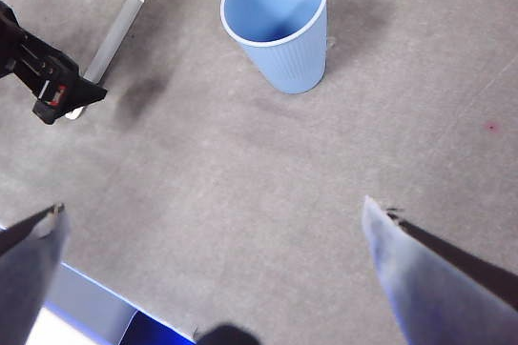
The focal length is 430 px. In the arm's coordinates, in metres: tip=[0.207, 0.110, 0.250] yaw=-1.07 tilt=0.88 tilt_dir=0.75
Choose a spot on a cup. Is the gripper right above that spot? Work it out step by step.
Cup: pixel (279, 24)
Where the gripper would land: (304, 300)
Gap right in the picture ≈ 0.002 m
Gap up in the picture ≈ 0.235 m
Picture right, in the arm's axes = (cos(yaw), sin(yaw)) = (cos(-1.07), sin(-1.07)) = (0.480, -0.877)
Picture up, in the arm's axes = (-sin(yaw), cos(yaw)) = (0.877, 0.480)
Move = gap right × picture right + gap up × picture up = 0.002 × (0.480, -0.877) + 0.235 × (0.877, 0.480) = (0.207, 0.111) m
Target = tip + move = (0.207, 0.110) + (0.207, 0.111) = (0.414, 0.221) m
Distance to move = √(0.207² + 0.111²) = 0.235 m
Lined up (within 0.02 m)? 0.235 ≥ 0.02, so no
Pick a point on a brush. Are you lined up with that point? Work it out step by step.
Brush: pixel (125, 24)
Where the gripper would land: (304, 300)
Gap right in the picture ≈ -0.181 m
Gap up in the picture ≈ 0.305 m
Picture right, in the arm's axes = (cos(yaw), sin(yaw)) = (cos(-1.07), sin(-1.07)) = (0.480, -0.877)
Picture up, in the arm's axes = (-sin(yaw), cos(yaw)) = (0.877, 0.480)
Move = gap right × picture right + gap up × picture up = -0.181 × (0.480, -0.877) + 0.305 × (0.877, 0.480) = (0.181, 0.305) m
Target = tip + move = (0.207, 0.110) + (0.181, 0.305) = (0.388, 0.415) m
Distance to move = √(0.181² + 0.305²) = 0.355 m
Lined up (within 0.02 m)? 0.355 ≥ 0.02, so no
